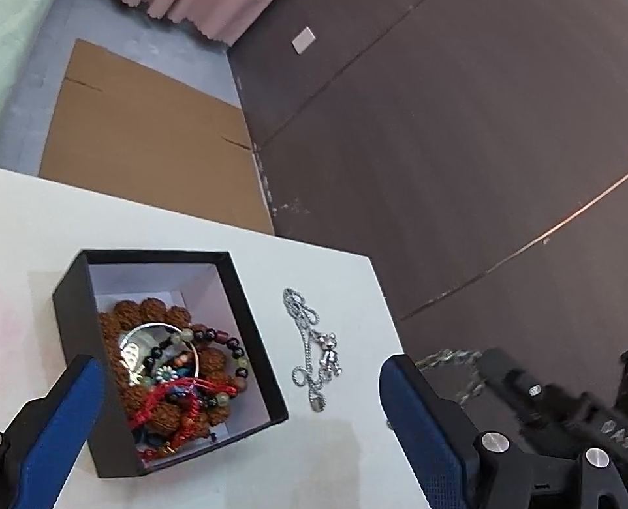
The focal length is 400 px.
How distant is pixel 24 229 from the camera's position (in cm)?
20.7

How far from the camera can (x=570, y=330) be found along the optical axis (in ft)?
2.039

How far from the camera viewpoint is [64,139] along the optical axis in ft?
2.554

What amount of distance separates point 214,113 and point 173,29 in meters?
0.532

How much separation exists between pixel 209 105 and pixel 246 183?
34.3 cm

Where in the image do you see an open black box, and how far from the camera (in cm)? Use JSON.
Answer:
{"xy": [77, 318], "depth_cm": 17.7}

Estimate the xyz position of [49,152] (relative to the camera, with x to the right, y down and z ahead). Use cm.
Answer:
(-57.8, -23.0, 73.0)

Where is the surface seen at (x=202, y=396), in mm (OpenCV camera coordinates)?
(-60, 80, 208)

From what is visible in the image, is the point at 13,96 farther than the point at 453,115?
No

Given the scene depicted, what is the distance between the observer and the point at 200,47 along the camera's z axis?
1.504 m

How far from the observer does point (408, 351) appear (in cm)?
83.7

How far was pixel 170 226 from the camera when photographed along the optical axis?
0.309 metres

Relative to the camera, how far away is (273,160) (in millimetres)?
1265

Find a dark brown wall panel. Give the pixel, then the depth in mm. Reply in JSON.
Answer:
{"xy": [498, 122], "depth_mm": 790}

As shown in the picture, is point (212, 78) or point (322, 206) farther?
point (212, 78)

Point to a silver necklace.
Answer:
(315, 350)

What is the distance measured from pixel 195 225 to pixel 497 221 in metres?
0.647

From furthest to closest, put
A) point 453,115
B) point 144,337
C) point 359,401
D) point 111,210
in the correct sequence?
point 453,115 → point 359,401 → point 111,210 → point 144,337

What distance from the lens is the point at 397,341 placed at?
1.575 feet

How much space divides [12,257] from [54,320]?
0.049 m
